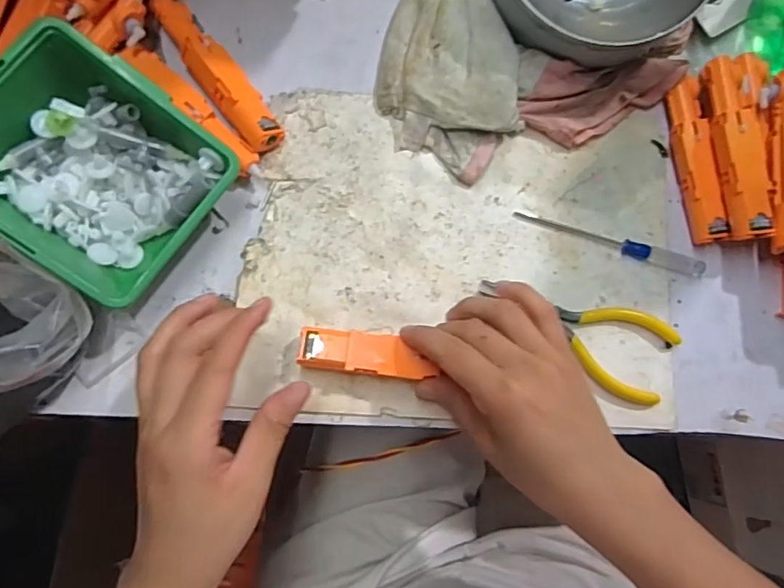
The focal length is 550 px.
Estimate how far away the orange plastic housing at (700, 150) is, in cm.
36.8
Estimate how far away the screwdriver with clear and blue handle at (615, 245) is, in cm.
36.3
